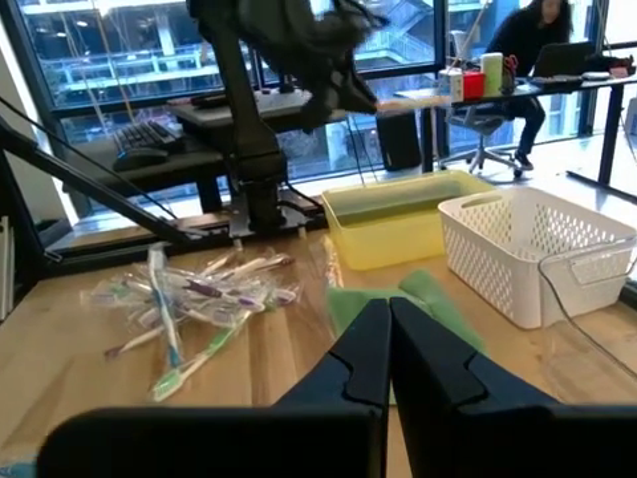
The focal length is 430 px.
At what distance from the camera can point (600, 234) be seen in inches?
17.78

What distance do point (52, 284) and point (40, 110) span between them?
10.893 feet

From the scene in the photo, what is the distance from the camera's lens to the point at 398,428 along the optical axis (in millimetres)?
340

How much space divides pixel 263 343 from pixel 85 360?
19.3 cm

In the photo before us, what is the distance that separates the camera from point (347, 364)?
6.9cm

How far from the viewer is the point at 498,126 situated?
3.101 metres

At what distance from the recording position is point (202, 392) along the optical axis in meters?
0.414

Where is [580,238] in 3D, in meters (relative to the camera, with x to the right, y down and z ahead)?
(0.310, -0.001, 0.485)

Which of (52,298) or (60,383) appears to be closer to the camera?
(60,383)

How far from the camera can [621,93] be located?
2.715m

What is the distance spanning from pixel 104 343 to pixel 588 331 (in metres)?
0.524

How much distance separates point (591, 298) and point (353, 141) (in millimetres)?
3203

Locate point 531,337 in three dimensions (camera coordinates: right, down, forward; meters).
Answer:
(0.212, 0.098, 0.412)

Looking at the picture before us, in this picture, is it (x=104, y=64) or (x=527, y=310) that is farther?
(x=104, y=64)

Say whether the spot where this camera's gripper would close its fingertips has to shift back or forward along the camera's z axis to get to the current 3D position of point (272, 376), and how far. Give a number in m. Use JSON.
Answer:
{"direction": "forward", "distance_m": 0.311}

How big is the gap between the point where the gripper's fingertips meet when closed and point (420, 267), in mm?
476

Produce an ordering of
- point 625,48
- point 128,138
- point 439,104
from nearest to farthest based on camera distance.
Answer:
point 128,138, point 439,104, point 625,48

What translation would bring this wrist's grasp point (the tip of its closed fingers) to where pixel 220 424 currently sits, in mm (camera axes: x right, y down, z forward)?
(-27, -4, -73)

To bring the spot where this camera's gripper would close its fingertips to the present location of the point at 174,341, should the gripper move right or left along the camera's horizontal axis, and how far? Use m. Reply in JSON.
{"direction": "left", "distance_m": 0.169}

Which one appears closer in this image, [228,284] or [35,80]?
[228,284]

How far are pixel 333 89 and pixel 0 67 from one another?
3357mm

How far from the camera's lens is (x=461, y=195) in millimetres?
719

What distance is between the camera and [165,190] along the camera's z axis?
1.059 metres

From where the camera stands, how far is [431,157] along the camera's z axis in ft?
9.597

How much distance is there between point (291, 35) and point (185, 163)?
0.629 meters

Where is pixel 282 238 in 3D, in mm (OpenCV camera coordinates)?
(-58, -1, 716)

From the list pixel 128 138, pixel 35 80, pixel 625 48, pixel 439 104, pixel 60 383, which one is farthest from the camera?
pixel 625 48
